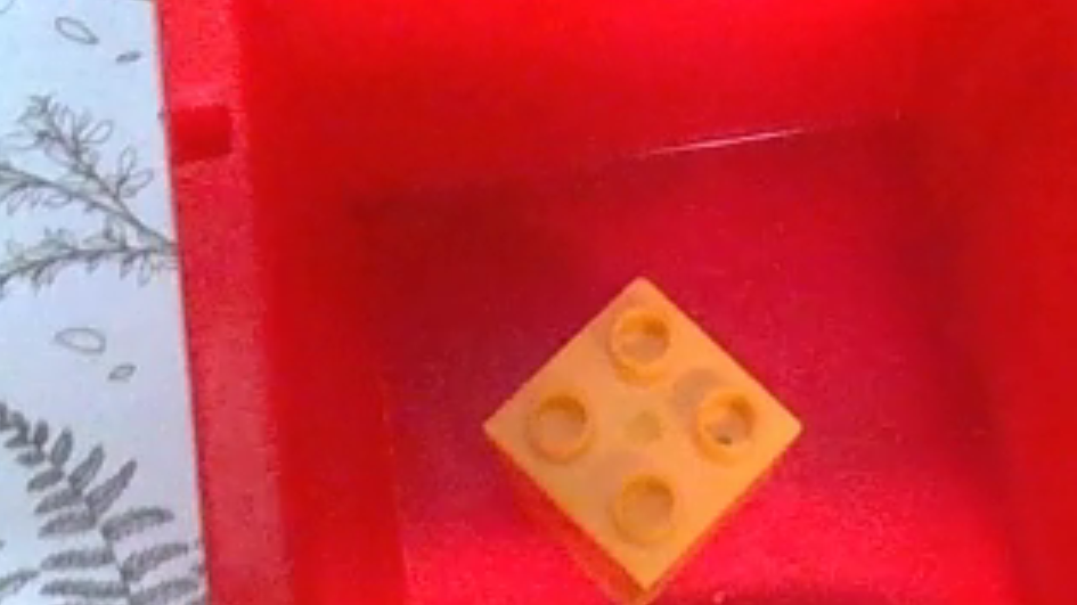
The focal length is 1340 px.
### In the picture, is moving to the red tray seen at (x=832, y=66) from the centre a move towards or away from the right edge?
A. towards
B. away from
A

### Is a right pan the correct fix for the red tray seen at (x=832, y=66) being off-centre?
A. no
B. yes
B

